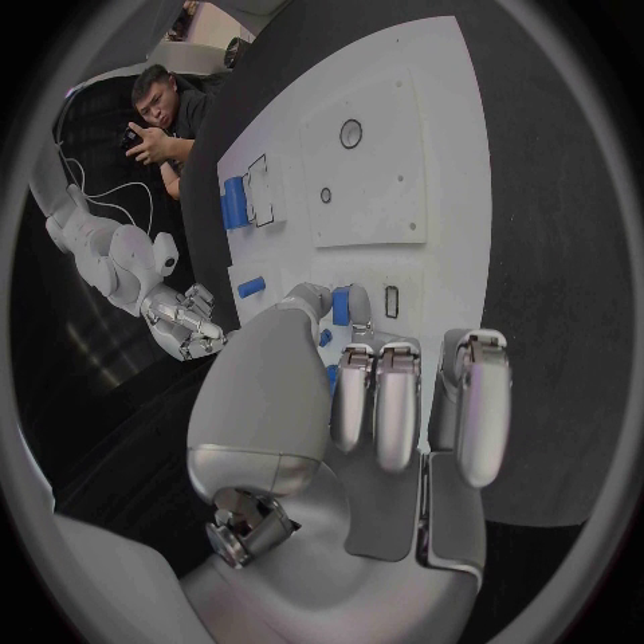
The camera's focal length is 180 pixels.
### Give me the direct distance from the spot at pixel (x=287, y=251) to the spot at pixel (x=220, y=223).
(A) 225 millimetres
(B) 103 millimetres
(A)

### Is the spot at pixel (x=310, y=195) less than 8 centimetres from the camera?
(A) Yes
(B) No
(B)

